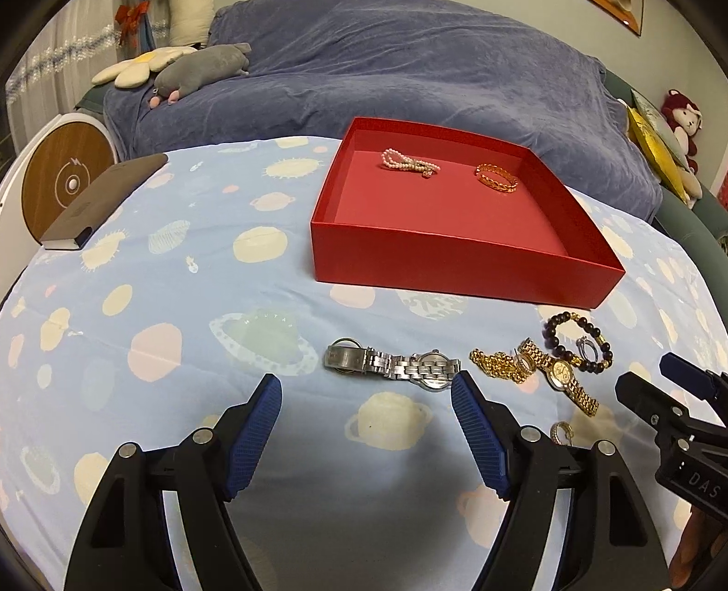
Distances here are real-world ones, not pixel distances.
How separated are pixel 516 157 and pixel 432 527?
1.343ft

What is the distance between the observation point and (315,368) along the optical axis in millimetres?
153

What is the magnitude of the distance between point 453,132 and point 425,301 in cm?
25.5

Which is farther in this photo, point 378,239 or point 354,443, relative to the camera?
point 378,239

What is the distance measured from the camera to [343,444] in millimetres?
127

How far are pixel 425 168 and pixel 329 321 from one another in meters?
0.23

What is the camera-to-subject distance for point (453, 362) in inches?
6.09

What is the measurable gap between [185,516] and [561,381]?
0.654ft

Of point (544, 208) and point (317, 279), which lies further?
point (544, 208)

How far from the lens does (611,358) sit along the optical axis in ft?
0.53

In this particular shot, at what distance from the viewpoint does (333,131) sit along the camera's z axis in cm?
71.3

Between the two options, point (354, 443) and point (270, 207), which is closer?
point (354, 443)

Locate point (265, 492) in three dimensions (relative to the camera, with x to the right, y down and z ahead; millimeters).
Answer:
(-47, 93, 107)

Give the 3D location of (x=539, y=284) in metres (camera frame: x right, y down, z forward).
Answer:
(0.125, -0.009, 0.177)

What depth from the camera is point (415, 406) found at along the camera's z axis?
142 millimetres

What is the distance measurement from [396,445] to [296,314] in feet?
0.32

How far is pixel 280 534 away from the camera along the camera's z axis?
3.70 inches

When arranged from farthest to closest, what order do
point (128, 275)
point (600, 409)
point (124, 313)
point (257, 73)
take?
1. point (257, 73)
2. point (128, 275)
3. point (124, 313)
4. point (600, 409)

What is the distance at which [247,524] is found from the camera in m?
0.10

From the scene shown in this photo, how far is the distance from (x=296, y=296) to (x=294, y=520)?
0.441ft

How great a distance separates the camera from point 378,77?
2.513 ft

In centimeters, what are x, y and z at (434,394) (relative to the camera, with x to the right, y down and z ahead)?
(3.9, 5.4, 14.7)

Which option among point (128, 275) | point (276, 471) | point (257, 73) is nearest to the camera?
point (276, 471)
